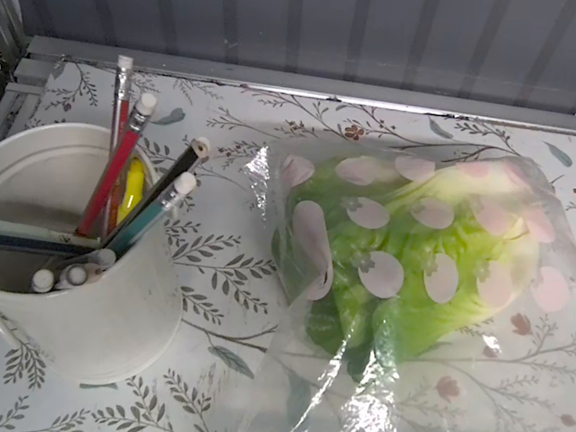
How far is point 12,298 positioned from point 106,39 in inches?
13.01

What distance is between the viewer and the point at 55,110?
1.440 feet

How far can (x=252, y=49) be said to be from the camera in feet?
1.608

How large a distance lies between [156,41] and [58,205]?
236mm

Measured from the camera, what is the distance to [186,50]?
49.9 centimetres

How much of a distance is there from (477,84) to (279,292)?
27.6cm

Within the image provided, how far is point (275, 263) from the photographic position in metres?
0.356

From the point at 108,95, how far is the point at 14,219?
0.181 meters

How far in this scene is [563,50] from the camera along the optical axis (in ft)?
1.472

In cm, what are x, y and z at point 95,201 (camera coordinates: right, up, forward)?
(-9.5, 0.6, 27.5)

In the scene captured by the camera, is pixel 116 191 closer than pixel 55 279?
No

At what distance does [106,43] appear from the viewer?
1.659 ft

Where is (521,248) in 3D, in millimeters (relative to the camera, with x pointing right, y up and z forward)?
(141, -18, 305)

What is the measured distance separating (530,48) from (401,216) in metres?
0.260

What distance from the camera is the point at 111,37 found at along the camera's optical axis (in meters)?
0.501

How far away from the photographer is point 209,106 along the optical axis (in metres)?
0.451

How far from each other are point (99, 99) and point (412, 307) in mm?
307

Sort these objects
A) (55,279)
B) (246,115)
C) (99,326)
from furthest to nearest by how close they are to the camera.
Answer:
1. (246,115)
2. (99,326)
3. (55,279)

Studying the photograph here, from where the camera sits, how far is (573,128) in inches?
18.25

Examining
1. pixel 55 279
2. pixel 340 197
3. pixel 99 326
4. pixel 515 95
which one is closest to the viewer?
pixel 55 279

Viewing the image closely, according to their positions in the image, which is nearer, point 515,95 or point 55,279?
point 55,279

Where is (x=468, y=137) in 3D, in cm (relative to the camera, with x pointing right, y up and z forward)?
(15.8, 6.3, 44.8)

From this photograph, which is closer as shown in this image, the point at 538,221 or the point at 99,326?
the point at 99,326
